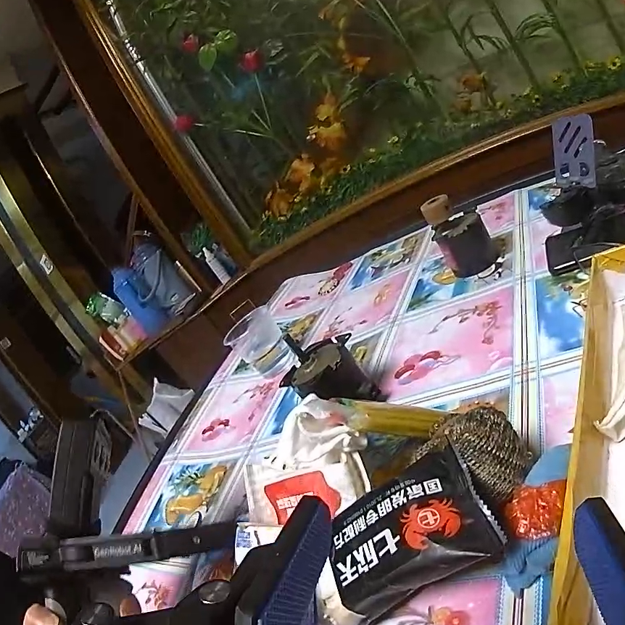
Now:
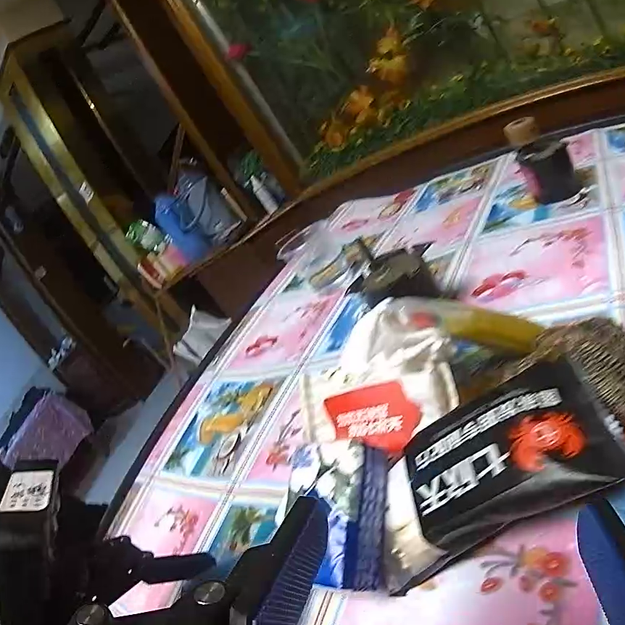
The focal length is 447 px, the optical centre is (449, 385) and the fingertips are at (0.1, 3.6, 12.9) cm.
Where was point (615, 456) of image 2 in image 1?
[486, 534]
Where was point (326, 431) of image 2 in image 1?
[269, 513]
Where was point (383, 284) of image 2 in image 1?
[310, 377]
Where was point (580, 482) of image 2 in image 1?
[459, 557]
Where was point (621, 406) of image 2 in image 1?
[500, 486]
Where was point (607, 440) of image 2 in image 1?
[478, 521]
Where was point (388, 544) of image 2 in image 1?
[320, 611]
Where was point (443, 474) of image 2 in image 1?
[353, 553]
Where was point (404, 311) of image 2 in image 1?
[321, 409]
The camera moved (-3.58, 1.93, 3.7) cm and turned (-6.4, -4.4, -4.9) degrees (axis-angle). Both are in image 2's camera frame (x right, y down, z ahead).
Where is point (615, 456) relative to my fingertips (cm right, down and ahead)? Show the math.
Same point in image 1: (486, 534)
Lens distortion: too large to triangulate
Depth by eye ≈ 15.7 cm
Right of the camera ≈ 6.2 cm
Down from the camera ≈ 2.6 cm
Offset = (right, down, depth) - fingertips = (6.2, 2.6, 15.7) - (0.1, 3.6, 12.9) = (6.1, -1.0, 2.8) cm
Between the fingers? no
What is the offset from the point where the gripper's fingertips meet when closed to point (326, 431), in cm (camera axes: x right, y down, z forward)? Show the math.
Same point in image 1: (269, 513)
Lens distortion: too large to triangulate
Depth by eye ≈ 28.3 cm
Right of the camera ≈ -8.0 cm
Down from the camera ≈ 3.0 cm
Offset = (right, down, depth) - fingertips = (-8.0, 3.0, 28.3) - (0.1, 3.6, 12.9) = (-8.1, -0.6, 15.4) cm
Between the fingers? no
